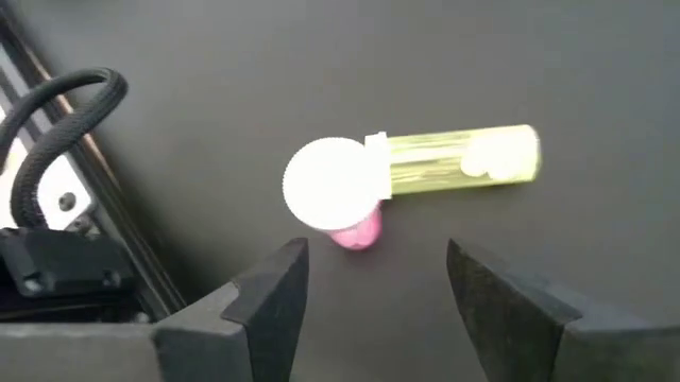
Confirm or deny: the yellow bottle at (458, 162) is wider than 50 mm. no
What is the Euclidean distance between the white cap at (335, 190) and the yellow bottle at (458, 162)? 6.6 cm
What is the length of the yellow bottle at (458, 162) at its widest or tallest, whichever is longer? 5.8 cm
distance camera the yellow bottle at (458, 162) 13.5 cm
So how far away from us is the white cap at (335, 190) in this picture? 9.0 cm
